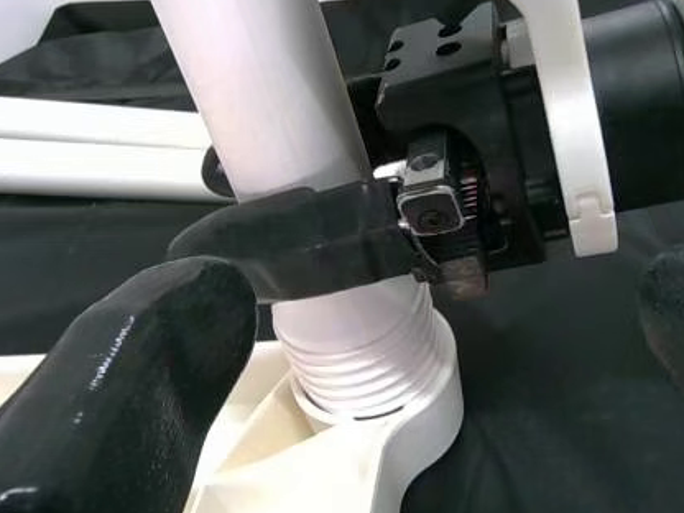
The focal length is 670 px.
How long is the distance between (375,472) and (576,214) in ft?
0.322

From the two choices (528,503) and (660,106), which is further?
(528,503)

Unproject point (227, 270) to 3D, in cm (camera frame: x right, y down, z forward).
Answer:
(-1.6, 0.2, 9.6)

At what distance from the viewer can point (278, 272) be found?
0.156 meters

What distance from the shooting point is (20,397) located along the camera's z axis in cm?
6.6

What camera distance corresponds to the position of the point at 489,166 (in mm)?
143

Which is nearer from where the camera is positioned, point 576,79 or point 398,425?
point 576,79

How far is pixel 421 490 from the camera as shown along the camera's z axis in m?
0.202

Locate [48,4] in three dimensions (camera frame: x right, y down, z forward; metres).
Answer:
(-0.247, -0.213, 0.572)

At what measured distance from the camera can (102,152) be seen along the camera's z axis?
34.7 cm

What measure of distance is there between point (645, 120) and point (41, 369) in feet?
0.397

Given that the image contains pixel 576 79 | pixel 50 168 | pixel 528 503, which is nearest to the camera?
pixel 576 79

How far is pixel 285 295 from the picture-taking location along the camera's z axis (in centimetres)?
16.3

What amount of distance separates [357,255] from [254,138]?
4.1 cm

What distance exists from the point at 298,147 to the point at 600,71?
0.072 metres

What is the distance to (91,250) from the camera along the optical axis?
1.029ft

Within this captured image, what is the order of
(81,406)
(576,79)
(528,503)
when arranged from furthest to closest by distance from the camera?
1. (528,503)
2. (576,79)
3. (81,406)

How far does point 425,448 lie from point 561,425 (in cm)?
4.3

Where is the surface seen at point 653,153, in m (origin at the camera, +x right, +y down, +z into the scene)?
(0.067, -0.022, 0.139)

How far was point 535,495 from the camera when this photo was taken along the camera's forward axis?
19.0 cm

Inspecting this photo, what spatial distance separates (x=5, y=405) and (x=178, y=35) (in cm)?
11.6

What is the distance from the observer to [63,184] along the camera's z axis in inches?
13.68

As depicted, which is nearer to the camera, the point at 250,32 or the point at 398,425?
the point at 250,32
